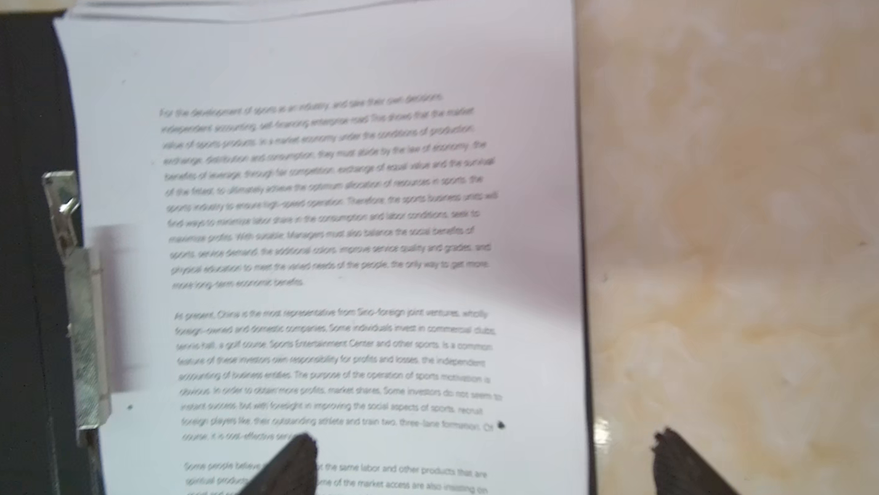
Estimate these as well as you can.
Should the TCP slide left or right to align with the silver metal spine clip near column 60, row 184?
Left.
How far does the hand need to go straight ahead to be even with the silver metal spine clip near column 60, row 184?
The silver metal spine clip near column 60, row 184 is 113 mm ahead.
